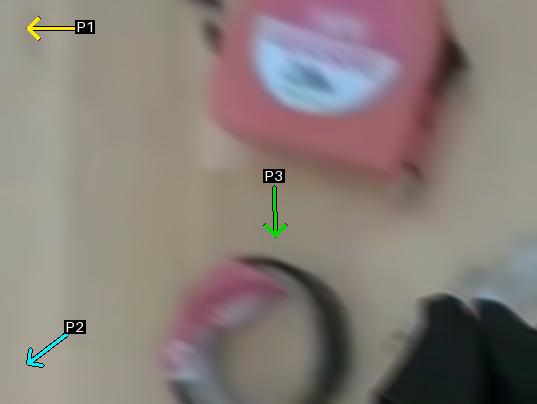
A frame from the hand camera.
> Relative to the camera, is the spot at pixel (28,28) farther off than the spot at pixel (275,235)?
Yes.
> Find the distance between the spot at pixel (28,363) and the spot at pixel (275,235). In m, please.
0.079 m.
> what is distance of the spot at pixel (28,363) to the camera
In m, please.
0.215 m.
